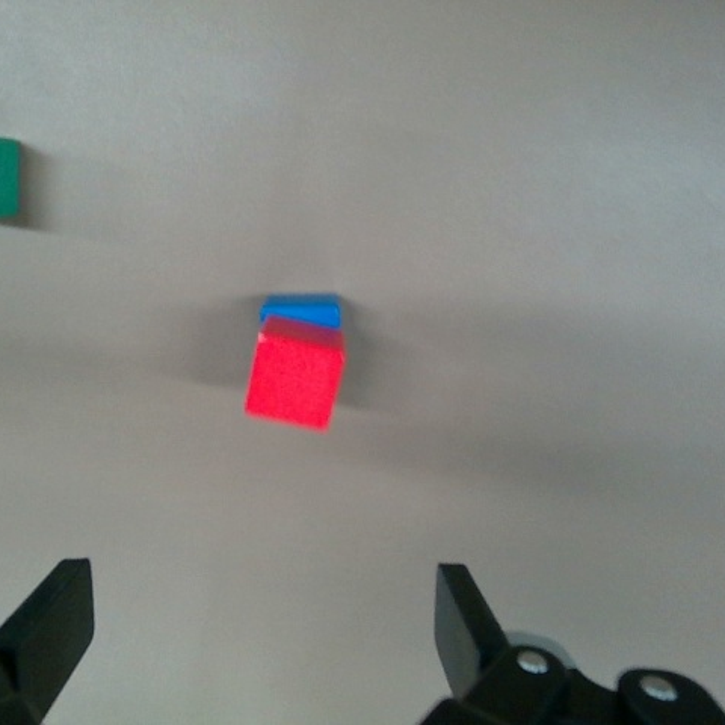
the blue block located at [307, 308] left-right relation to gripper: Right.
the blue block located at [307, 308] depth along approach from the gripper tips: 21.2 centimetres.
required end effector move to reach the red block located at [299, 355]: Right 0.7 centimetres; up 4.6 centimetres; forward 16.6 centimetres.
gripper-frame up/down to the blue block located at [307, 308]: Up 7.1 centimetres.
